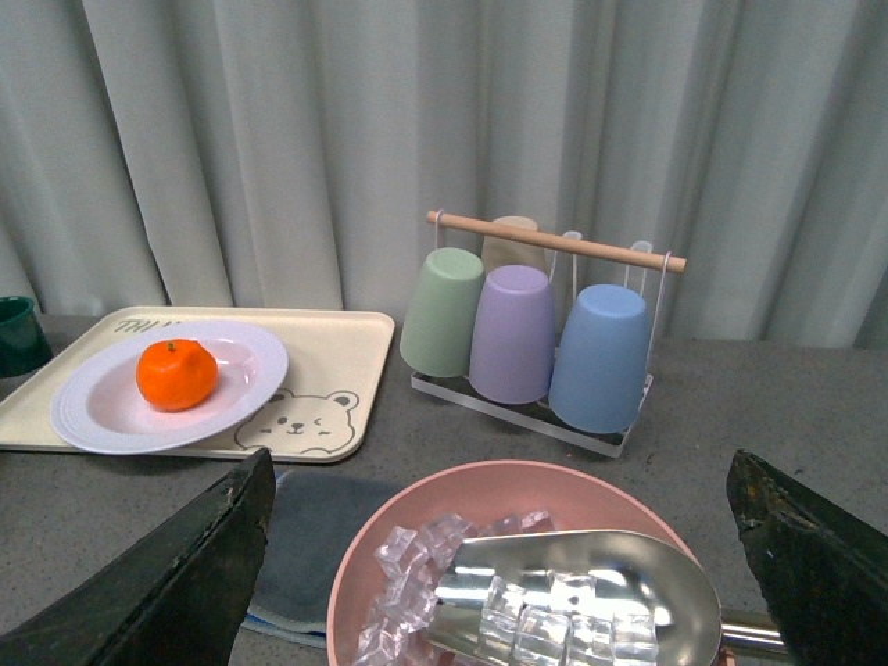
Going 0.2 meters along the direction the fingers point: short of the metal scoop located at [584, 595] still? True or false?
False.
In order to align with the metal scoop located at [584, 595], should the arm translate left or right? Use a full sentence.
Relative to the end effector, the metal scoop located at [584, 595] falls on the right.
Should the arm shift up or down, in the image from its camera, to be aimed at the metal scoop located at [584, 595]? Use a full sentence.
For the fingers to point right at the metal scoop located at [584, 595], the wrist-cam view says move down.
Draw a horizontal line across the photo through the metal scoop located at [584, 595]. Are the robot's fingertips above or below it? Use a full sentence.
In the photo, the robot's fingertips are above the metal scoop located at [584, 595].
